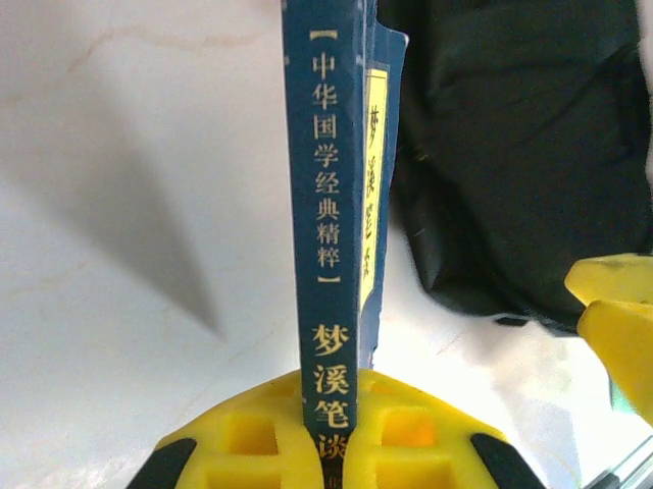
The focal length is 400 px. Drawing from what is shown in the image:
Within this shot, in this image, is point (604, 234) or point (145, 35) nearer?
point (145, 35)

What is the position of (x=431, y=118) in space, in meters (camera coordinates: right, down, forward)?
(0.061, -0.074, 0.236)

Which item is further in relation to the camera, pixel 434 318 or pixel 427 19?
pixel 434 318

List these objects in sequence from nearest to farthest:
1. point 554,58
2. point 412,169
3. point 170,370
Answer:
point 170,370 < point 412,169 < point 554,58

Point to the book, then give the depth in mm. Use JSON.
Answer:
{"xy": [327, 204], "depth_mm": 57}

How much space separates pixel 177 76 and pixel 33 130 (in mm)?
67

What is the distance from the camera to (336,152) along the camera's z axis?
5.5 cm

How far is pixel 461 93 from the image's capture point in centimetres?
24.8

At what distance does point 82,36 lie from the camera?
17.2 cm

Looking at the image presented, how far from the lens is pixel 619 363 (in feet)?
0.44

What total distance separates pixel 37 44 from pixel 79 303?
0.11m

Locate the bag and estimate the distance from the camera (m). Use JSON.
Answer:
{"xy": [510, 153], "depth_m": 0.290}

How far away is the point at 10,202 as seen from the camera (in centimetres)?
16.0

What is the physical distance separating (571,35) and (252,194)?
0.27 meters

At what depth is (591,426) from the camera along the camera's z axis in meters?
0.48

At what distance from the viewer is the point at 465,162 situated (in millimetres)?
250

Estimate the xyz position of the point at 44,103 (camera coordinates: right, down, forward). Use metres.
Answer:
(-0.118, -0.059, 0.165)

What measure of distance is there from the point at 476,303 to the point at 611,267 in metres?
0.09

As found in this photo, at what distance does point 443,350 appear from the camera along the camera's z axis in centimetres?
31.7
